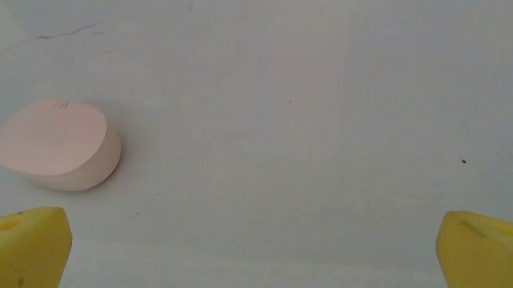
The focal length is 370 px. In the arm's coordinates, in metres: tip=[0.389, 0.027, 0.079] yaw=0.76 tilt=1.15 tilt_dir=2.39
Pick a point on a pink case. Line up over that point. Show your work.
Pink case: pixel (58, 144)
Spot straight below the gripper: (272, 286)
Error right in the picture ≈ -0.096 m
Error up in the picture ≈ 0.056 m
Picture right, in the arm's axes = (cos(yaw), sin(yaw)) = (cos(0.76), sin(0.76)) = (0.725, 0.689)
Picture up, in the arm's axes = (-sin(yaw), cos(yaw)) = (-0.689, 0.725)
Move = error right * picture right + error up * picture up = -0.096 * (0.725, 0.689) + 0.056 * (-0.689, 0.725) = (-0.108, -0.026) m
Goal = tip + move = (0.389, 0.027) + (-0.108, -0.026) = (0.281, 0.001) m
Distance to move = sqrt((-0.108)^2 + (-0.026)^2) = 0.111 m
Lined up already (within 0.02 m)? 0.111 >= 0.02, so no
